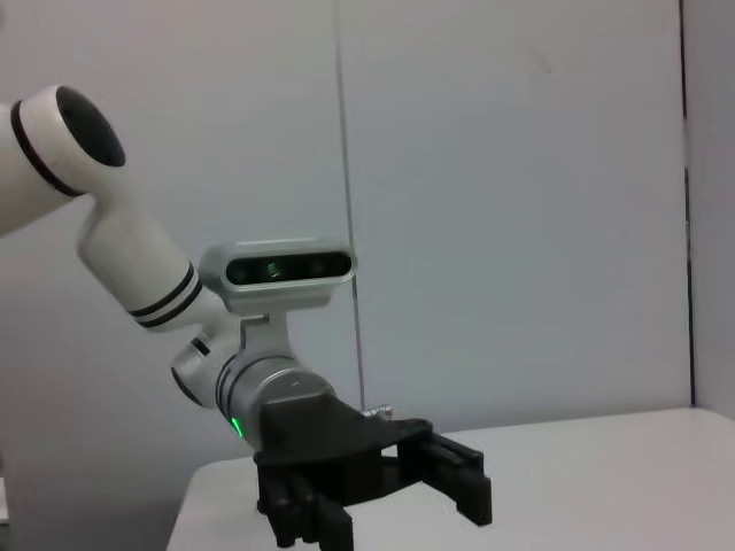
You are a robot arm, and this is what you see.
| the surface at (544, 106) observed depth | 81.1 centimeters. |
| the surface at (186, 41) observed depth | 76.9 centimeters. |
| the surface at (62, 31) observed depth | 75.4 centimeters. |
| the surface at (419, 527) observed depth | 61.0 centimeters. |
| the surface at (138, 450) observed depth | 81.3 centimeters. |
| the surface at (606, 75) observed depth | 80.9 centimeters. |
